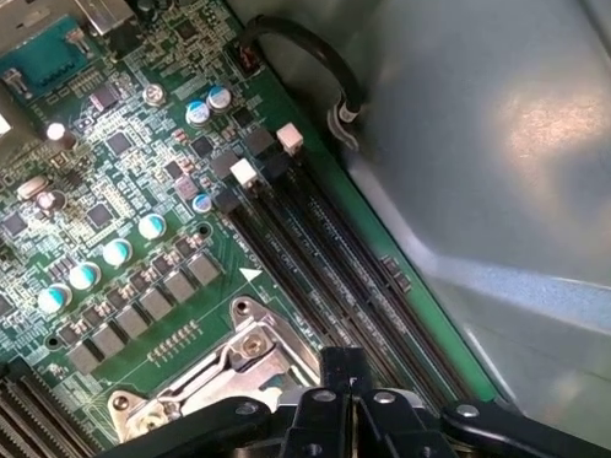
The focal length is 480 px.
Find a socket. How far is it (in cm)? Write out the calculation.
Position in the image: (219, 361)
Opposite edges: (120, 432), (293, 331)
Size in pixels = √((293 − 120)² + (432 − 331)²) = 200 px
Actual size ≈ 7.3 cm
Depth = focal length × actual size ÷ size in pixels = 480 × 7.3 ÷ 200 = 17.5 cm
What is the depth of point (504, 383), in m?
0.197
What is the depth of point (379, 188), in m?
0.186
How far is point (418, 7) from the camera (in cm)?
9.5
